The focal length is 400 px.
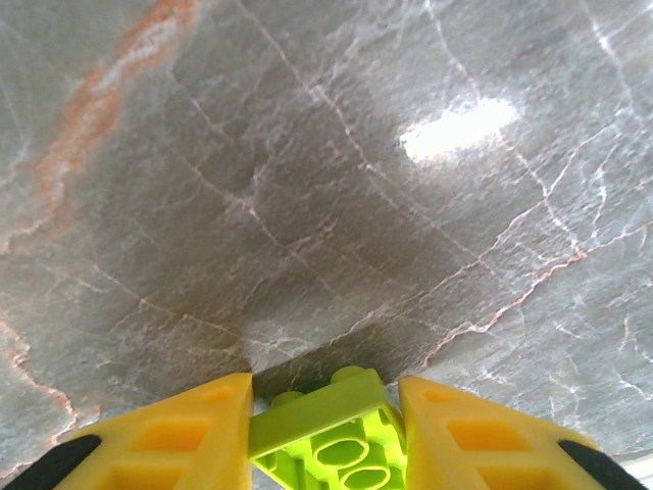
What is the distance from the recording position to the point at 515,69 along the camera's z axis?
6.0cm

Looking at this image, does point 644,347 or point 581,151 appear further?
point 644,347

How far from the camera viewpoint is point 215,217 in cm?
6.7

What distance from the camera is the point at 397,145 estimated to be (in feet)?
0.21

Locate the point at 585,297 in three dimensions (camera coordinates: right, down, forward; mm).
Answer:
(61, 12, 92)

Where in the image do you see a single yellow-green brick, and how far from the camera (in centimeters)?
[329,427], 8.0 centimeters

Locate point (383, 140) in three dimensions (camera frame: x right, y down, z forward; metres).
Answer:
(0.010, -0.017, 0.063)

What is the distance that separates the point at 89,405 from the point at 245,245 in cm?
5.6

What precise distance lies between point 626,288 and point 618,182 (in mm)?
32

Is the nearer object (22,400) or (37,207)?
(37,207)

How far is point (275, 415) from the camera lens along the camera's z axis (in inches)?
3.37

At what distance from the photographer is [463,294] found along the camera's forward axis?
0.09 m

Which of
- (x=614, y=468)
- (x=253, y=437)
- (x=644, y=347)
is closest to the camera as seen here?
(x=614, y=468)

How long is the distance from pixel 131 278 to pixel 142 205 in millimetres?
15

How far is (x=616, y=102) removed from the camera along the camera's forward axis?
0.07 meters

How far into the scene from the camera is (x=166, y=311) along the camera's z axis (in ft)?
0.25

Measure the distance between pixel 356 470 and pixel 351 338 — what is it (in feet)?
0.10

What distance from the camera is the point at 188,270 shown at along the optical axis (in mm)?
72
